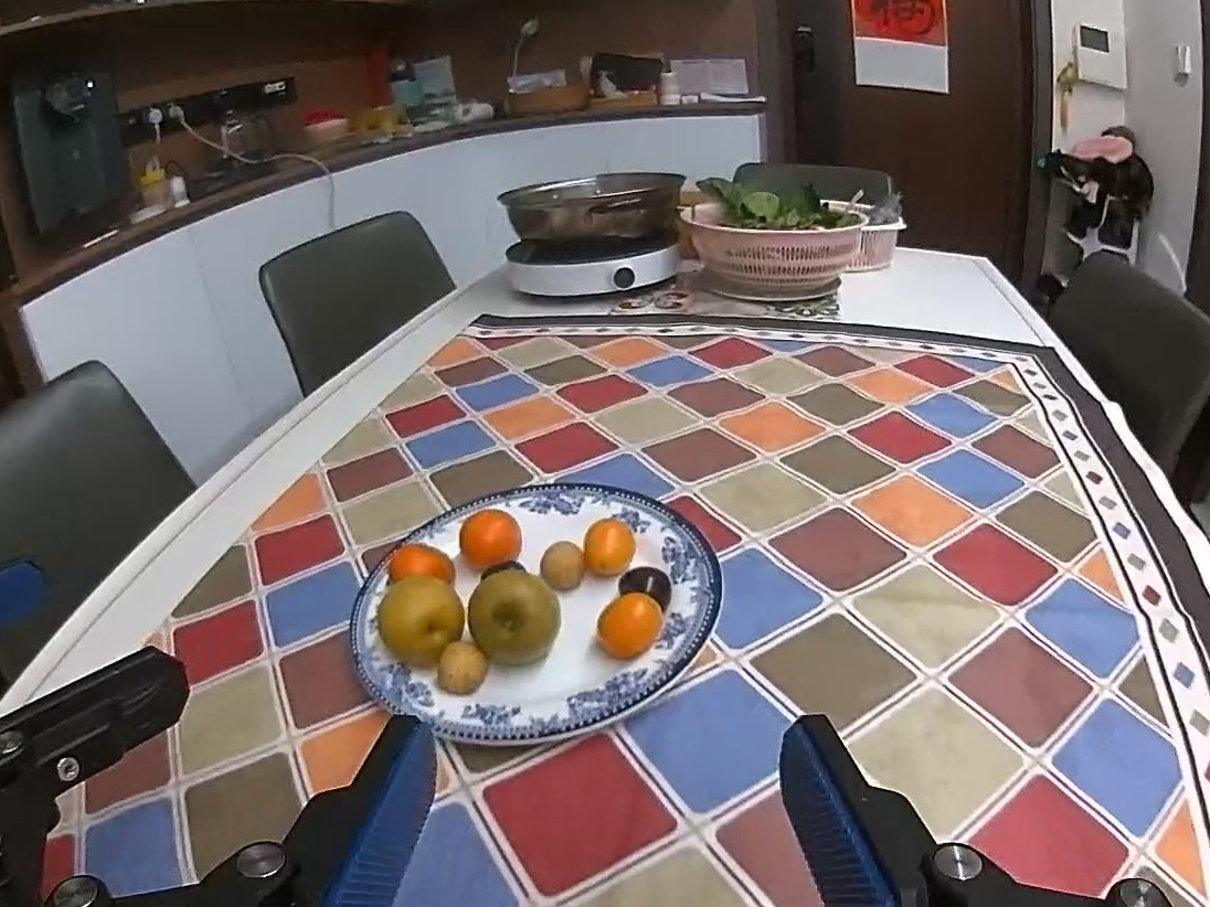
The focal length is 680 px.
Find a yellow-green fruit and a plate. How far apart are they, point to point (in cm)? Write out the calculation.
Yellow-green fruit: at (422, 608), depth ≈ 34.8 cm
Plate: at (563, 697), depth ≈ 33.7 cm
Difference across the image ≈ 8.7 cm
Depth difference = 34.8 - 33.7 = 1.1 cm
Straight-line distance = √(difference across the image² + depth difference²) = √(8.7² + 1.1²) = 8.8 cm
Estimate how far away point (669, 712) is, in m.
0.331
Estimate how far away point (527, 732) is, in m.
0.313
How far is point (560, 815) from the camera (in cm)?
28.9
